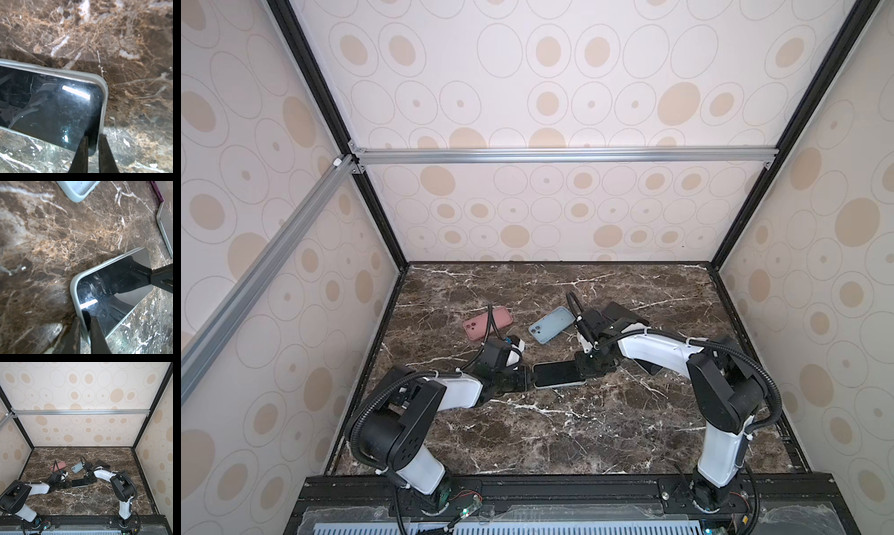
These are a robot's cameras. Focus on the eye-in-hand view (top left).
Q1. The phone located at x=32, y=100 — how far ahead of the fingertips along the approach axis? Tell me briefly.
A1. 0.023 metres more.

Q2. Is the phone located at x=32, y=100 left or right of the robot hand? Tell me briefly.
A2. Confirmed: left.

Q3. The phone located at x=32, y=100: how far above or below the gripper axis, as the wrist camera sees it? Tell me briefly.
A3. Target offset 0.024 metres up.

